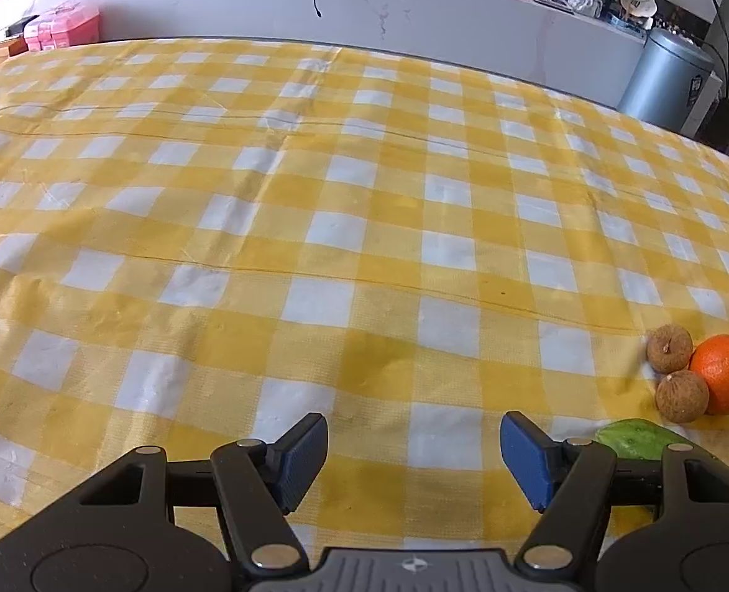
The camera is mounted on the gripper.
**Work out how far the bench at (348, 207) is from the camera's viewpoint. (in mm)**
265 mm, roughly.

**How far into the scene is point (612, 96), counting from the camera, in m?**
1.429 m from the camera.

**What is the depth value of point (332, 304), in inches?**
Maybe 8.5 in.

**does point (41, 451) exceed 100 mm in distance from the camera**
Yep

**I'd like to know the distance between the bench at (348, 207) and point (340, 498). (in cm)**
About 16.4 cm.

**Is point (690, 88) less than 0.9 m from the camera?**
Nope

